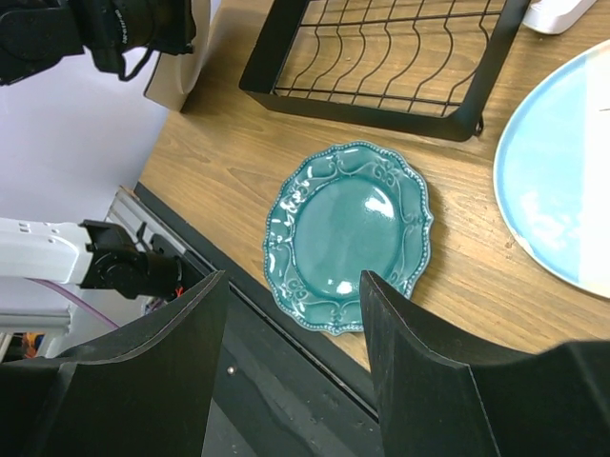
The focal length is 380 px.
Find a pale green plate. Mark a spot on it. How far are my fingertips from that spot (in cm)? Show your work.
Where the fingertips would meet: pixel (292, 280), depth ≈ 14.9 cm
Pale green plate: pixel (350, 213), depth ≈ 40.5 cm
Forward = object depth − fingertip depth = 40.5 − 14.9 = 25.6 cm
Right of the fingertips ≈ 5.2 cm
Down from the fingertips ≈ -3.8 cm
Straight-line distance = √(forward² + right² + down²) = √(25.6² + 5.2² + (-3.8)²) = 26.4 cm
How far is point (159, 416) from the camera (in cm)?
8.0
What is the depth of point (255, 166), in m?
0.523
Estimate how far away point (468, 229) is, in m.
0.335
